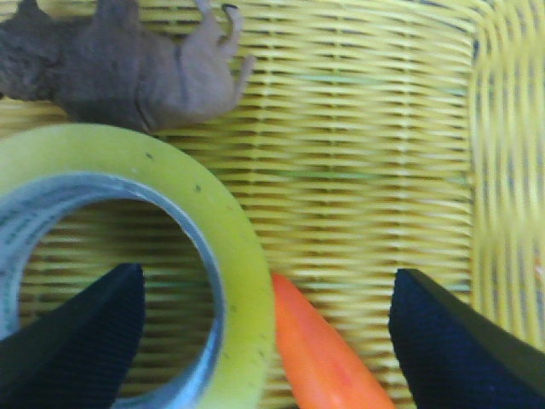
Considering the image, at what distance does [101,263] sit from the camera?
17.0 cm

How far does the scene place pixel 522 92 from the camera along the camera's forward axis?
176mm

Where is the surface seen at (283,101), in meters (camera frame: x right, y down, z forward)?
(0.006, -0.041, 0.185)

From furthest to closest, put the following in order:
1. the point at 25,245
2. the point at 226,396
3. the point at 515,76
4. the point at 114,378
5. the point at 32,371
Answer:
the point at 515,76 > the point at 25,245 > the point at 226,396 > the point at 114,378 > the point at 32,371

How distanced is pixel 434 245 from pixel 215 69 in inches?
4.68

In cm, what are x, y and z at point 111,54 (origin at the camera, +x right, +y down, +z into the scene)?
(-5.7, -5.0, 15.3)

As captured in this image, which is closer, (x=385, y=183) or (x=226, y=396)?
(x=226, y=396)

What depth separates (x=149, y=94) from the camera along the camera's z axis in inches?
6.26

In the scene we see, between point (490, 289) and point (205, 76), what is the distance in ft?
0.479

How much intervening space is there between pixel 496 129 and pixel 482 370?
13.9 centimetres

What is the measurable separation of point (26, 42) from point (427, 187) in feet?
0.545

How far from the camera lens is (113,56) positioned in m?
0.153

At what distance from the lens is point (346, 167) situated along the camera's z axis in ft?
0.608

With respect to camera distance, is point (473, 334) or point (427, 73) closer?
point (473, 334)

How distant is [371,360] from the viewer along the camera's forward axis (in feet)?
0.566

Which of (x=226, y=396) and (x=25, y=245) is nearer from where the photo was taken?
(x=226, y=396)

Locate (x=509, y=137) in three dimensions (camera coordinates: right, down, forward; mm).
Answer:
(101, -24, 178)

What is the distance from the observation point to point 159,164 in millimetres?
129

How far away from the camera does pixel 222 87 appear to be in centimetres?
16.9

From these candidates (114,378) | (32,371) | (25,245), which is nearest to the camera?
(32,371)

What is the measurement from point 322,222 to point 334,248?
12 mm

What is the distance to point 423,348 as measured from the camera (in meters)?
0.097
